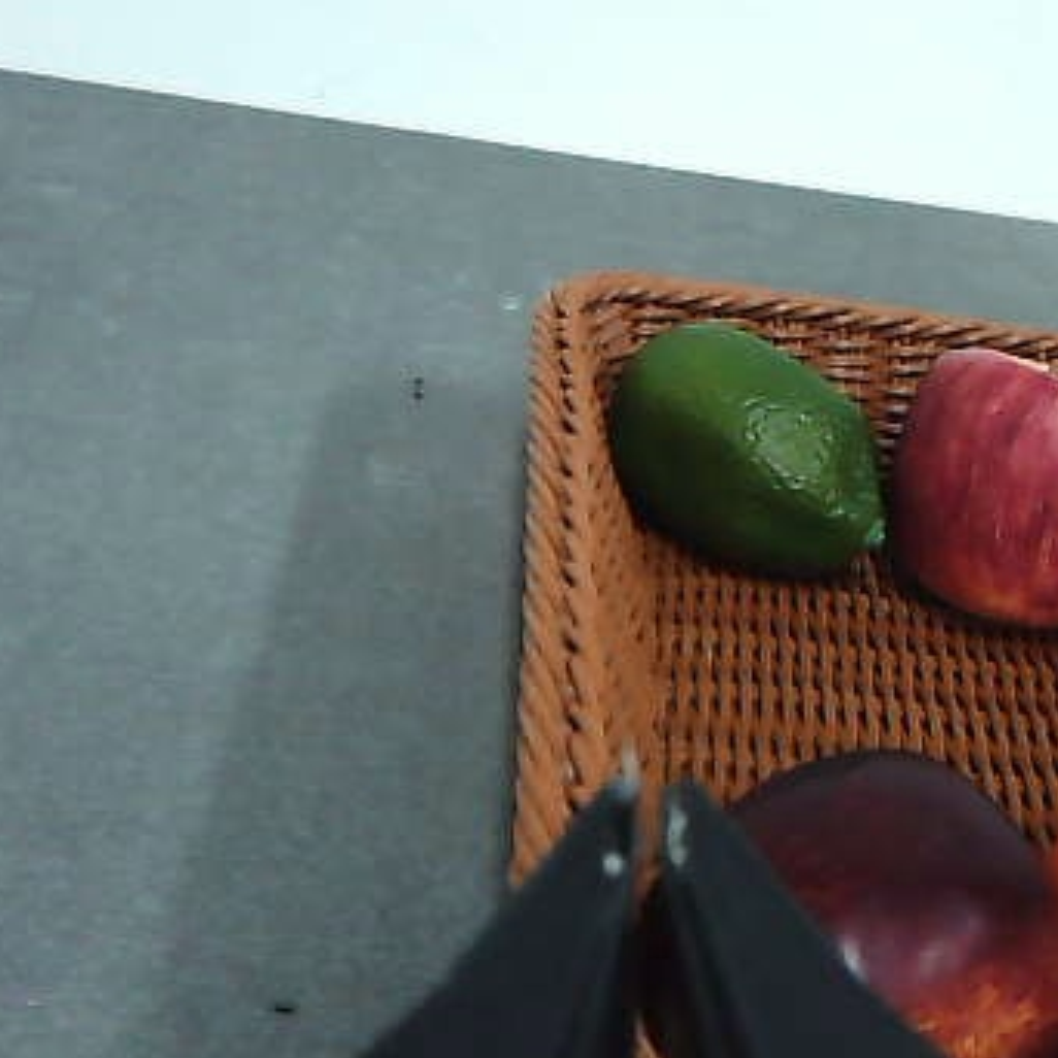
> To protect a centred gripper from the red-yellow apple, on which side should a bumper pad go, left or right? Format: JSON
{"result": "right"}
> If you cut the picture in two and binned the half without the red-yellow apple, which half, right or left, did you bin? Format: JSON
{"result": "left"}
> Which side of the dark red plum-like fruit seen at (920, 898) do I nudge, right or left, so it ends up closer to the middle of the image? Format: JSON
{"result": "right"}
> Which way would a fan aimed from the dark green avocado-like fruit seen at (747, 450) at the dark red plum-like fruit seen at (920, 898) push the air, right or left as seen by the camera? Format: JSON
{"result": "right"}
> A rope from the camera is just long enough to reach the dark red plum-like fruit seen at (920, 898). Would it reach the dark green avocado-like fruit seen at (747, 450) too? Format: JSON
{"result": "no"}
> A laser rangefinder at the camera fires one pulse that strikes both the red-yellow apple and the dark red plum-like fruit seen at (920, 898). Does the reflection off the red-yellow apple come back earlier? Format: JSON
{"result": "no"}
